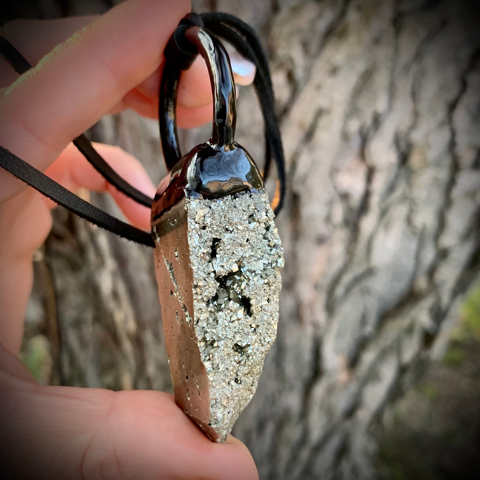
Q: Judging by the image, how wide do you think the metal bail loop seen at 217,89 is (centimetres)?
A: 1.4
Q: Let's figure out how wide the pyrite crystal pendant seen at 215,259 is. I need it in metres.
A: 0.022
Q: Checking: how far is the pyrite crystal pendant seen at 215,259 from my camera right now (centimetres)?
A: 9.0
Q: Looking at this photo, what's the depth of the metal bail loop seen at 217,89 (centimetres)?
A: 9.1
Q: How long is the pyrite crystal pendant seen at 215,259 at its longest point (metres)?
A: 0.074
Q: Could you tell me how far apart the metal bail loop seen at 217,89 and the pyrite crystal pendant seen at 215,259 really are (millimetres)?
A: 30
